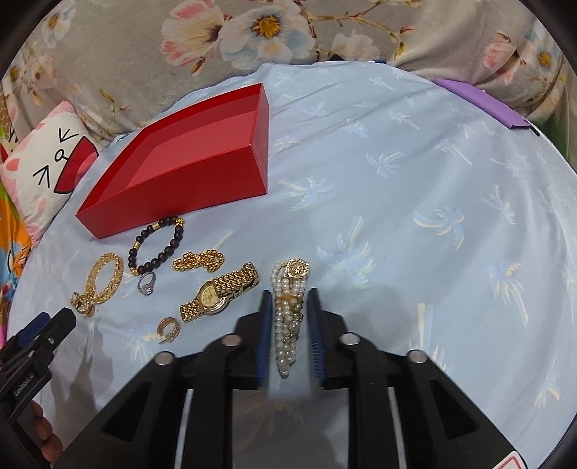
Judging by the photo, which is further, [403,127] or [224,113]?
[224,113]

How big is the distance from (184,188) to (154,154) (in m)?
0.247

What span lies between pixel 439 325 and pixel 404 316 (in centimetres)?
2.3

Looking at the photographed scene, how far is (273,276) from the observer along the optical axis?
0.429ft

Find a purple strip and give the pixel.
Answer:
[483, 105]

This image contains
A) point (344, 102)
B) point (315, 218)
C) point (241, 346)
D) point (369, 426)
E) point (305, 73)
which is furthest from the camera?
point (305, 73)

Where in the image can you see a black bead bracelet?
(158, 243)

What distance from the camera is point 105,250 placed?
197 millimetres

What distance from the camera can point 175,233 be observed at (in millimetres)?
178

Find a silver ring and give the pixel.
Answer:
(145, 283)

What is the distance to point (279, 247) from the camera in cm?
15.5

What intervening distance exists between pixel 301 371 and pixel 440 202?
0.524ft

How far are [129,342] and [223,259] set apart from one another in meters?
0.103

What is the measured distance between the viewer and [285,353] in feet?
0.349

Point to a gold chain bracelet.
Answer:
(98,281)

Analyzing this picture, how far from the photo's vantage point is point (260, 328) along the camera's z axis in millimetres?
88

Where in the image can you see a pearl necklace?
[288,307]

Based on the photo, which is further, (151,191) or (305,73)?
(305,73)

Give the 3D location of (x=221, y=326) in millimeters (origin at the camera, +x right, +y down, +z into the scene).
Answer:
(-42, 51, 127)

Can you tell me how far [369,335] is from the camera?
10.7 cm

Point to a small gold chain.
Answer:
[198, 260]

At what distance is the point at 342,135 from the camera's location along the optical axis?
230 millimetres

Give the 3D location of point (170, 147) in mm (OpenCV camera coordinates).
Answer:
(-208, -166, 323)
